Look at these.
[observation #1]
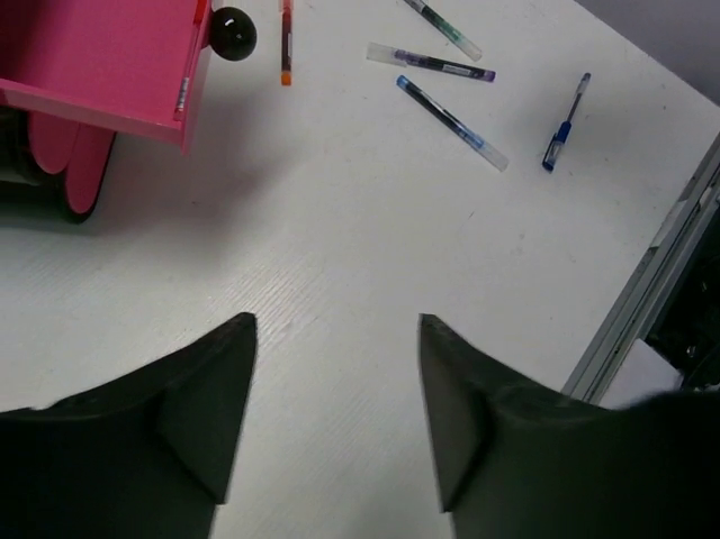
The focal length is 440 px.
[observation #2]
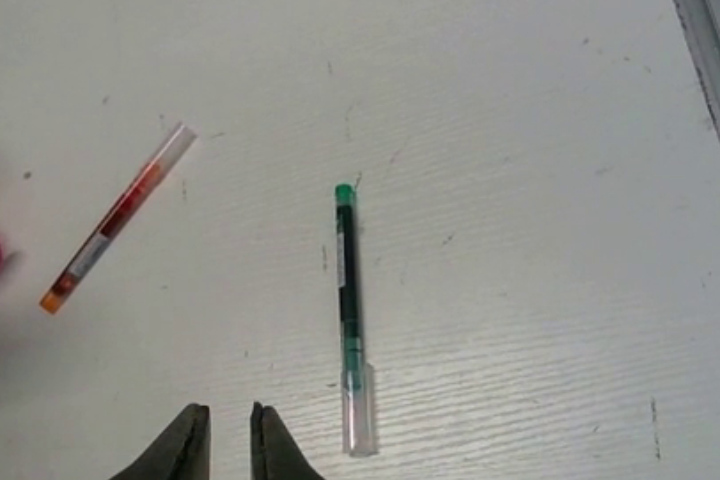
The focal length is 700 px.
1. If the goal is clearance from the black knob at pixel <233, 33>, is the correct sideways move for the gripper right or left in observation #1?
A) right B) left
A)
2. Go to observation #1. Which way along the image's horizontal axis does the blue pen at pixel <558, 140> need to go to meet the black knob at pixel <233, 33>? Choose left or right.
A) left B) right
A)
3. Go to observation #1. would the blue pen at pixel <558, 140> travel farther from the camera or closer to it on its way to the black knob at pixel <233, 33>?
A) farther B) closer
B)
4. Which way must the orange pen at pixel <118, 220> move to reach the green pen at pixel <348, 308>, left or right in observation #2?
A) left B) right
B)
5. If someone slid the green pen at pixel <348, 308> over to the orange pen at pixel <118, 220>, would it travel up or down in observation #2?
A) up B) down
A)
